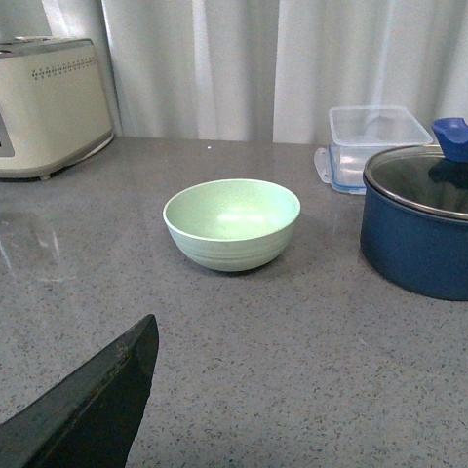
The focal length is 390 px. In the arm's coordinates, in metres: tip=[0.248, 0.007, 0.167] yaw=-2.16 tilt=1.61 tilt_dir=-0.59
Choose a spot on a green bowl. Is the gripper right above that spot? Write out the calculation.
Green bowl: at (231, 224)
Going straight down, the gripper lands: below the picture
Offset right in the picture ~ -0.066 m
Offset up in the picture ~ 0.316 m
Picture right, in the arm's axes = (cos(yaw), sin(yaw)) = (cos(-2.16), sin(-2.16)) = (-0.556, -0.831)
Picture up, in the arm's axes = (-sin(yaw), cos(yaw)) = (0.831, -0.556)
Move = offset right * picture right + offset up * picture up = -0.066 * (-0.556, -0.831) + 0.316 * (0.831, -0.556) = (0.299, -0.121) m
Goal = tip + move = (0.248, 0.007) + (0.299, -0.121) = (0.547, -0.114) m
Distance to move = sqrt(0.299**2 + (-0.121)**2) = 0.323 m
Lined up (within 0.02 m)? 0.323 >= 0.02, so no
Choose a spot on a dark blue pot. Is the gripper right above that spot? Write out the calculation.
Dark blue pot: at (439, 257)
Going straight down, the gripper lands: below the picture
Offset right in the picture ~ 0.123 m
Offset up in the picture ~ 0.201 m
Picture right, in the arm's axes = (cos(yaw), sin(yaw)) = (cos(-2.16), sin(-2.16)) = (-0.556, -0.831)
Picture up, in the arm's axes = (-sin(yaw), cos(yaw)) = (0.831, -0.556)
Move = offset right * picture right + offset up * picture up = 0.123 * (-0.556, -0.831) + 0.201 * (0.831, -0.556) = (0.099, -0.214) m
Goal = tip + move = (0.248, 0.007) + (0.099, -0.214) = (0.347, -0.207) m
Distance to move = sqrt(0.099**2 + (-0.214)**2) = 0.236 m
Lined up (within 0.02 m)? 0.236 >= 0.02, so no
